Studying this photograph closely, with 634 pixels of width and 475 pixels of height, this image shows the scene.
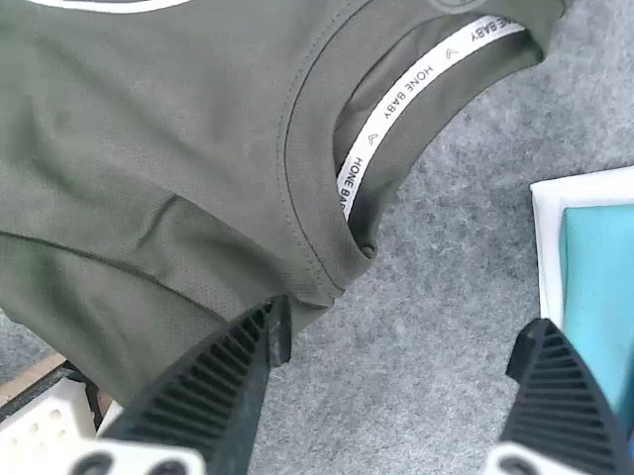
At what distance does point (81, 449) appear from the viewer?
0.07m

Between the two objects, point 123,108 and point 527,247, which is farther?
point 527,247

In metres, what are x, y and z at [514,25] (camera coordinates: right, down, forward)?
(0.081, -0.083, 0.180)

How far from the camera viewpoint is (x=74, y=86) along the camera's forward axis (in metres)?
0.17

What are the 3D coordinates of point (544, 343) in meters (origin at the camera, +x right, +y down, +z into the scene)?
(0.055, 0.026, 0.107)

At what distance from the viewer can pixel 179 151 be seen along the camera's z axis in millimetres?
175

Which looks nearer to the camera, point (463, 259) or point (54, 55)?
point (54, 55)

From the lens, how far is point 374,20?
0.573 feet

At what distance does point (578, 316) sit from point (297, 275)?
0.385ft

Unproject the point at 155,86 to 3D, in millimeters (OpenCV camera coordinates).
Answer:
(-60, -56, 172)

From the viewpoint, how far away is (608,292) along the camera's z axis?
0.18 metres

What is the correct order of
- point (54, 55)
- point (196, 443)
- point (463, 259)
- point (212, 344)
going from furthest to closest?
point (463, 259) > point (54, 55) > point (212, 344) > point (196, 443)

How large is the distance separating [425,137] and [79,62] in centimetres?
13.7

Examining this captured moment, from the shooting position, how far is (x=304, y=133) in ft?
0.60

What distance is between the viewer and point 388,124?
0.608 feet

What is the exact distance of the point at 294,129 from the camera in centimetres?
18.1

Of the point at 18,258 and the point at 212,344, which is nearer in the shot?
the point at 212,344

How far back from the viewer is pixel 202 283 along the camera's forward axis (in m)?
0.18

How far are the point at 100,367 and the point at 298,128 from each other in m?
0.13

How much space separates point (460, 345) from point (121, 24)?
0.20 meters

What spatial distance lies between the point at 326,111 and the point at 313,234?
50mm

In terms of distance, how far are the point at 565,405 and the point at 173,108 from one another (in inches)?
6.19

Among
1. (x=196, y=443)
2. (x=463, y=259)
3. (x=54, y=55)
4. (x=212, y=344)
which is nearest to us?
(x=196, y=443)
